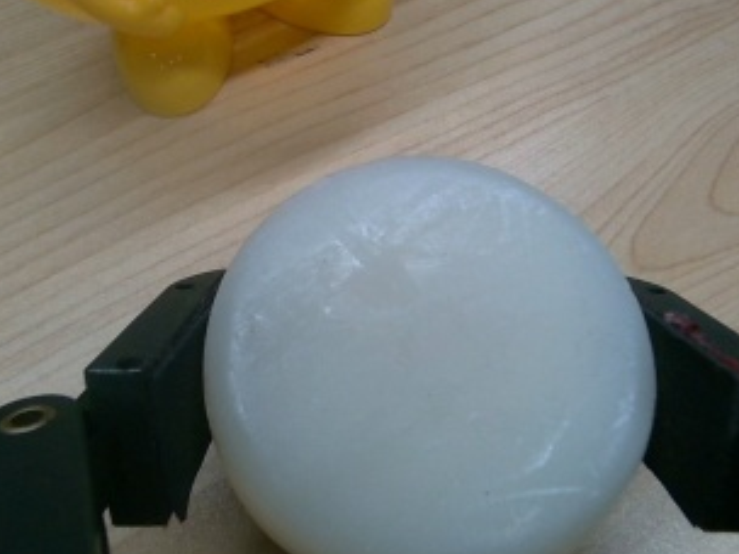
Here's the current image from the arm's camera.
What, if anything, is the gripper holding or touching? A rounded, whitish object.
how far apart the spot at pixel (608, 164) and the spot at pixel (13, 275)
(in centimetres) 15.7 centimetres.
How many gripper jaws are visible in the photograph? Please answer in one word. Two
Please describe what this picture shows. A rounded, whitish object with a scuffed surface sits between two black gripper jaws above a light wood-grain surface, with part of a glossy yellow object visible at the top left.
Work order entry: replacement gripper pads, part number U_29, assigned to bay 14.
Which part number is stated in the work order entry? The part number stated is U_29.
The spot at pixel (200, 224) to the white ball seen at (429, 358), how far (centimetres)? 8.6 centimetres.
